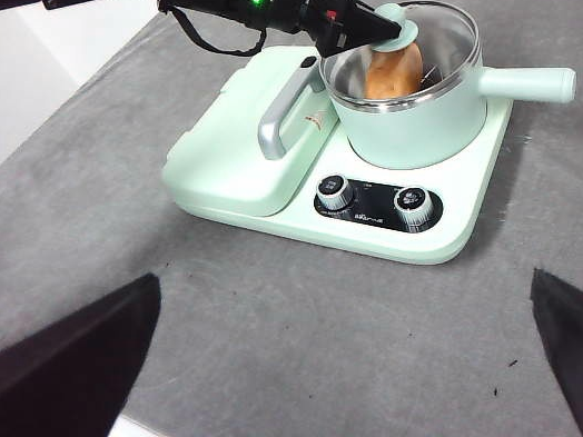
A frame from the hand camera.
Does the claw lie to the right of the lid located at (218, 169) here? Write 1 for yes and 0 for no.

1

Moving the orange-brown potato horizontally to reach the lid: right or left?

left

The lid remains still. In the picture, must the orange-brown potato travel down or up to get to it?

down

